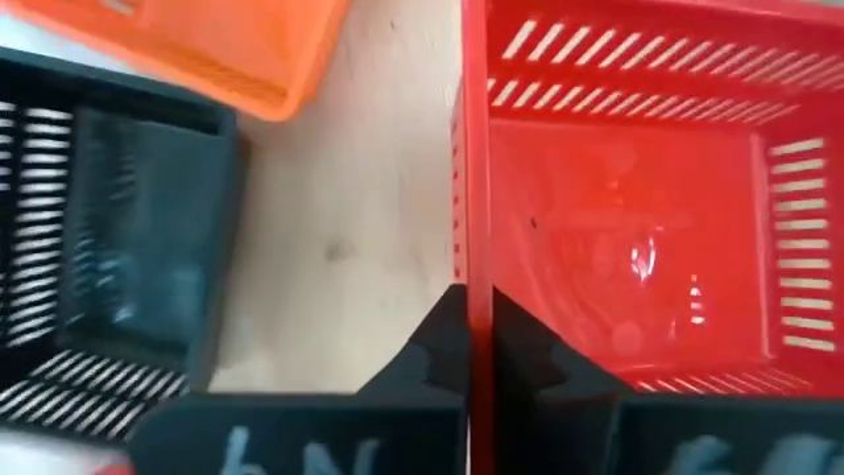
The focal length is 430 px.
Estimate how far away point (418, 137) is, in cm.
21.5
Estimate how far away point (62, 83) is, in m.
0.183
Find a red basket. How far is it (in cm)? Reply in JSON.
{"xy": [649, 129], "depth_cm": 20.6}
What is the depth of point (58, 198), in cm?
21.5
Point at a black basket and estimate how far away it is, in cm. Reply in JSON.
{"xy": [121, 166], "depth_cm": 21.6}
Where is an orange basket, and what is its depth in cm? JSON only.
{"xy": [241, 50], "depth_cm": 20.8}
